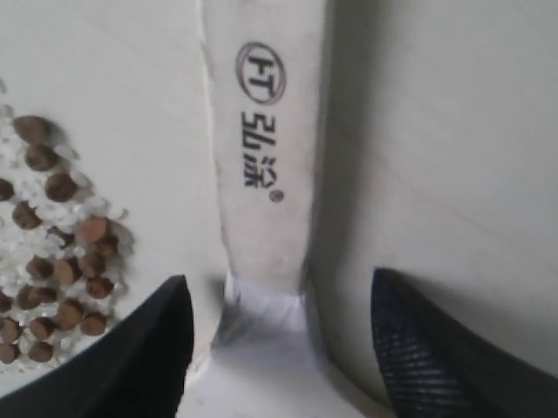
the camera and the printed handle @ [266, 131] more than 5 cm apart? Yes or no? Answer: Yes.
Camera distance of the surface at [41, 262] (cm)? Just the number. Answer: 12.8
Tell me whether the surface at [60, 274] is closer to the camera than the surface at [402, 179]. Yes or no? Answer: No.
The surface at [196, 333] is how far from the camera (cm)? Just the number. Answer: 14.0
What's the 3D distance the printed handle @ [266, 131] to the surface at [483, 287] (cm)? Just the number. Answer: 7.7
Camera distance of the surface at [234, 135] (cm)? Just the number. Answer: 9.3
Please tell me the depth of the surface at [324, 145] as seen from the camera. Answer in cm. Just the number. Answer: 10.4
